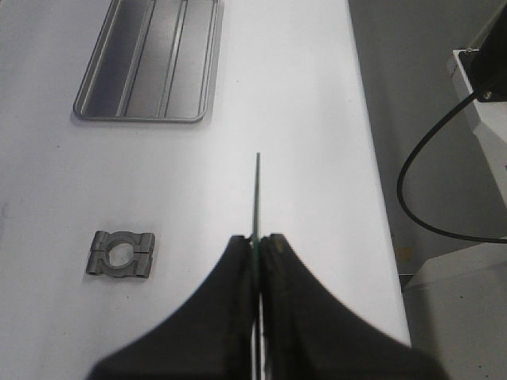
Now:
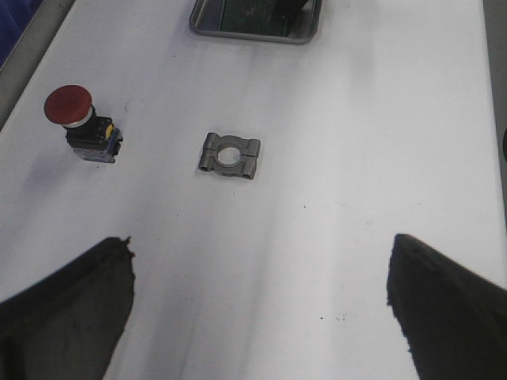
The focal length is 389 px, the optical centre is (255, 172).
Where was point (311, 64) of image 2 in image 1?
[205, 143]
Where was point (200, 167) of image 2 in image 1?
[88, 272]
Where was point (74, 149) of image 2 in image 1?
out of view
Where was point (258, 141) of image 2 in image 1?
[151, 234]
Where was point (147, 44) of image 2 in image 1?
[28, 136]
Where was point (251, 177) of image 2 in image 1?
[146, 276]
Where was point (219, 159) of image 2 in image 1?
[110, 259]
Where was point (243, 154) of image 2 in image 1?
[135, 252]
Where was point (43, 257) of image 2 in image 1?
out of view
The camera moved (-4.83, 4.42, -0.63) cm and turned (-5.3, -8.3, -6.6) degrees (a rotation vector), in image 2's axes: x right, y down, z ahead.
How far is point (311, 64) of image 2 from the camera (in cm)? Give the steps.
In image 1: (205, 143)
Lens distortion: small
Corrected for the turn = (205, 143) rotated by (5.3, 8.3, 6.6) degrees = (267, 104)
Parallax in x = 267 - 311 = -44 px
Pixels from centre = 267 - 255 = 12 px
Depth = (focal length * move right - pixels from centre * move ahead) / parallax = (389 * (-4.83) - 12 * (-0.63)) / (-44) = (-1878.87 - (-7.56)) / (-44) = -1871.31 / (-44) = 42.5 cm
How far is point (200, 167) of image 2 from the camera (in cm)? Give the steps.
In image 1: (88, 272)
Lens distortion: small
Corrected for the turn = (88, 272) rotated by (5.3, 8.3, 6.6) degrees = (146, 215)
Parallax in x = 146 - 200 = -54 px
Pixels from centre = 146 - 255 = -109 px
Depth = (focal length * move right - pixels from centre * move ahead) / parallax = (389 * (-4.83) - (-109) * (-0.63)) / (-54) = (-1878.87 - 68.67) / (-54) = -1947.54 / (-54) = 36.1 cm
